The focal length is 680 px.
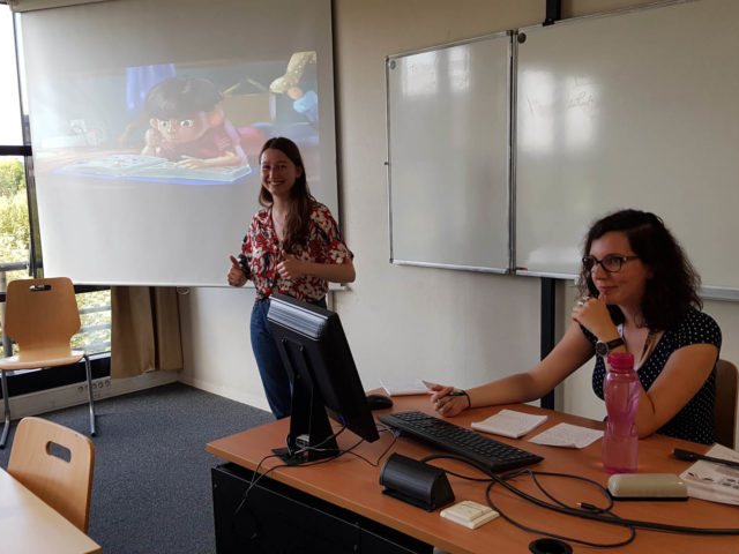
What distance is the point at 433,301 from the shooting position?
343cm

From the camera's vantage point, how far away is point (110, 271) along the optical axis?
4.40 metres

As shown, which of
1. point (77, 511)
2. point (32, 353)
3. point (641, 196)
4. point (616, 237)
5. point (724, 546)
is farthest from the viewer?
point (32, 353)

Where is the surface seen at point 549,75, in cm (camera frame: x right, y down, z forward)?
(73, -82, 278)

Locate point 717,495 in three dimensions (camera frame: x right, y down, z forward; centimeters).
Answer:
(70, 44, 139)

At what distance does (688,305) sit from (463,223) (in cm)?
143

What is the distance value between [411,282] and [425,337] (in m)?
0.29

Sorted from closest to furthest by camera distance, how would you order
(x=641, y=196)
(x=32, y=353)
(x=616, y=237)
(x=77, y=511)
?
1. (x=77, y=511)
2. (x=616, y=237)
3. (x=641, y=196)
4. (x=32, y=353)

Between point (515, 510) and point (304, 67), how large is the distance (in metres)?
2.95

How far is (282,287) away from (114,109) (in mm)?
2133

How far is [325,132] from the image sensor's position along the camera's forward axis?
3.74 meters

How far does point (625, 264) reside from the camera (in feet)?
6.10

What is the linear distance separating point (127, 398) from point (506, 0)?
3.59m

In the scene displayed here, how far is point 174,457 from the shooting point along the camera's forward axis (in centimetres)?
371

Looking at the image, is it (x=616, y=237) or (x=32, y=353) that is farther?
(x=32, y=353)

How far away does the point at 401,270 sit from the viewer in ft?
11.7

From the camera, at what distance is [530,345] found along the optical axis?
3.04 m

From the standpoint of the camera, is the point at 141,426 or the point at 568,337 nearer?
the point at 568,337

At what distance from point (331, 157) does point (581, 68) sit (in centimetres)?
150

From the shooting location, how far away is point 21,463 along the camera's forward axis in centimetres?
172

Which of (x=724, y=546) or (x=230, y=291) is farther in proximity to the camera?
(x=230, y=291)

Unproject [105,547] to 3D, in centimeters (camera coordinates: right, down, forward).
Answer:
(-109, 111, 277)

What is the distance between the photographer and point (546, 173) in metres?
2.85
